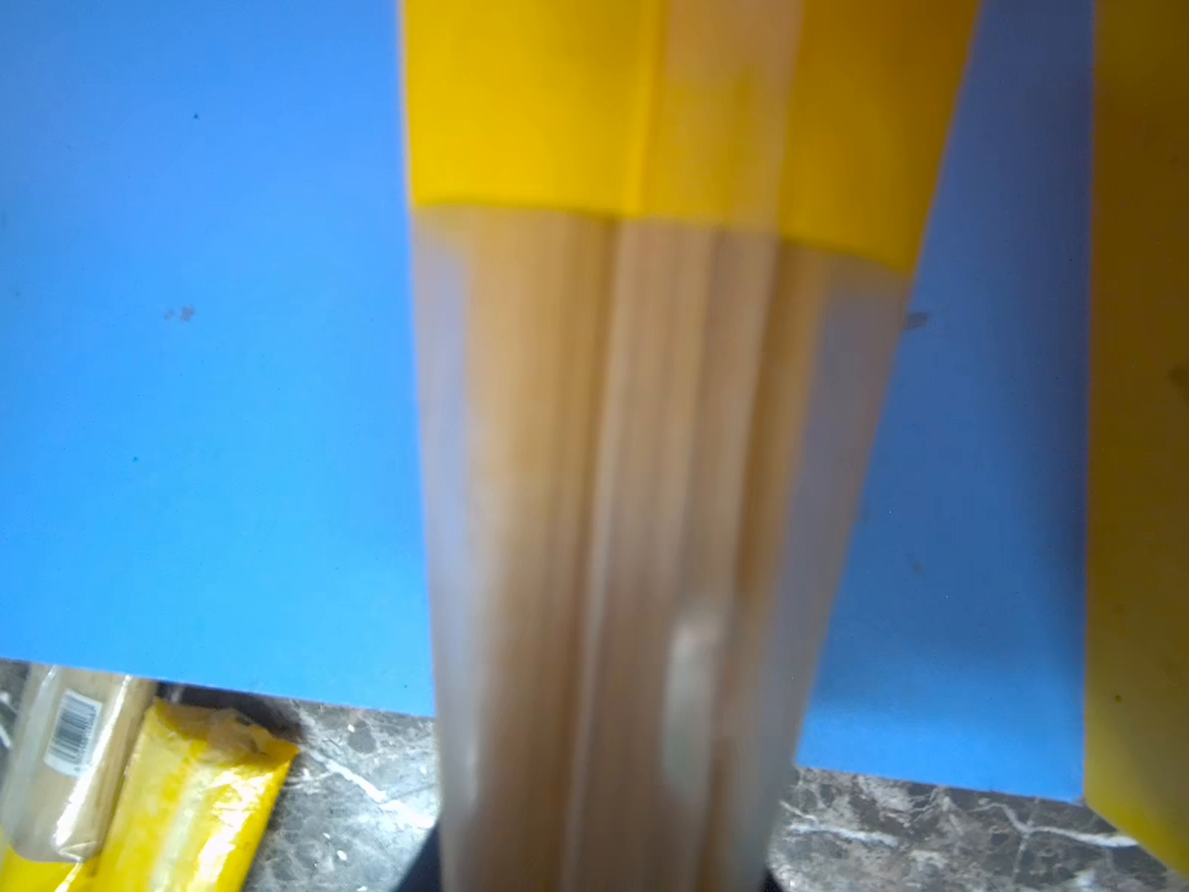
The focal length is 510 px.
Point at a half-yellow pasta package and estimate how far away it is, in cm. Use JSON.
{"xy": [207, 768], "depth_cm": 26.2}
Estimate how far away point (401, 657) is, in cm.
12.6
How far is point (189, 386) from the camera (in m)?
0.136
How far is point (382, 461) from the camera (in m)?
0.127
